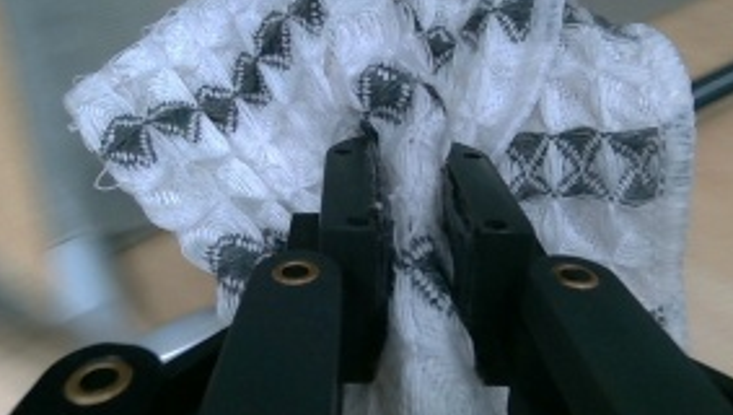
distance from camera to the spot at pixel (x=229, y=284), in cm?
10.1 centimetres
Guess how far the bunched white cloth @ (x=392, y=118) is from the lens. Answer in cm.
10.4 centimetres
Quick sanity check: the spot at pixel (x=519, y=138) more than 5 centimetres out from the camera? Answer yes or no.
yes
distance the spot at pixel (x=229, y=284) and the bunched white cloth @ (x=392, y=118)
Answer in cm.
4.2 centimetres
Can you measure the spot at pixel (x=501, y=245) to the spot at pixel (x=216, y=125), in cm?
6.4 centimetres
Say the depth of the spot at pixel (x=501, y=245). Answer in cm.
7.9 centimetres
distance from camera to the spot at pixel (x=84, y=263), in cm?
12.3 centimetres
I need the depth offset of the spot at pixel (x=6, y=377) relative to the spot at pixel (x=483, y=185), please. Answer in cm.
2.1 centimetres
